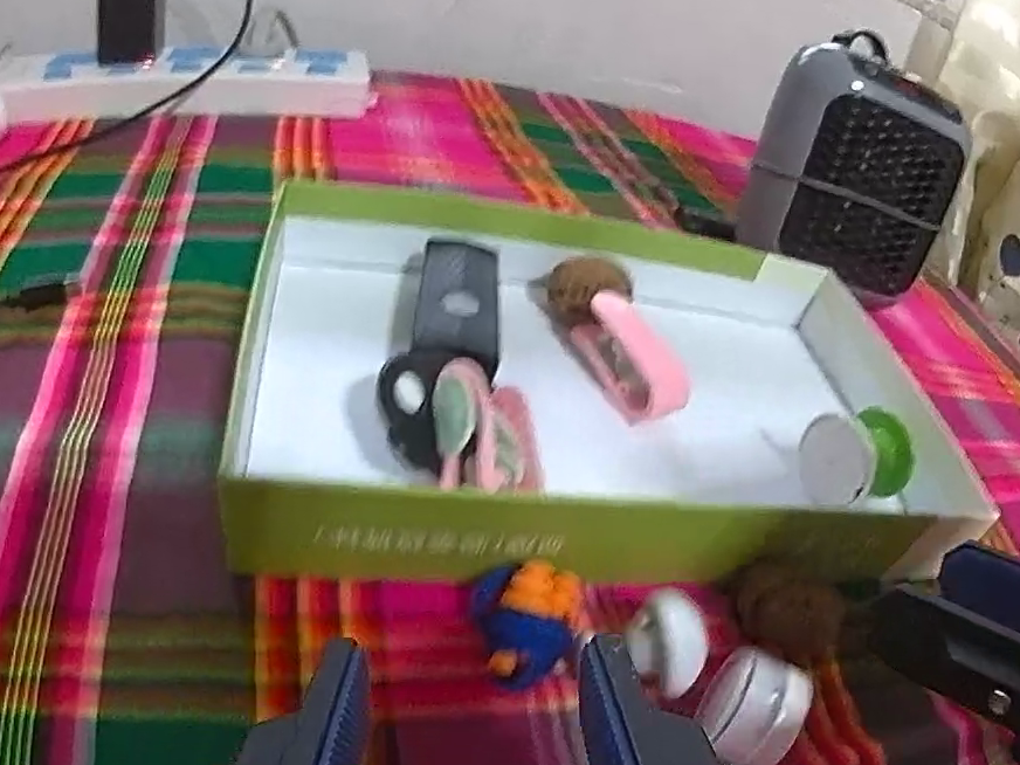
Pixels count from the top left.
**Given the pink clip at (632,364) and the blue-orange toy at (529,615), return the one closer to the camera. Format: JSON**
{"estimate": "blue-orange toy"}

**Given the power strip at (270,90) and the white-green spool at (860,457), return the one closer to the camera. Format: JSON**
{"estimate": "white-green spool"}

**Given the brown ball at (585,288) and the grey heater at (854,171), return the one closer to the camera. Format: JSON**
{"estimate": "brown ball"}

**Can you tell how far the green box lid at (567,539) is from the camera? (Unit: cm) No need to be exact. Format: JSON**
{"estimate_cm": 17}

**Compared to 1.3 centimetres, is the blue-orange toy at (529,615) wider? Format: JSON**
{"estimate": true}

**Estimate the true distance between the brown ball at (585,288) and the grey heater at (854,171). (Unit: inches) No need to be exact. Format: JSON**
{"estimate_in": 7}

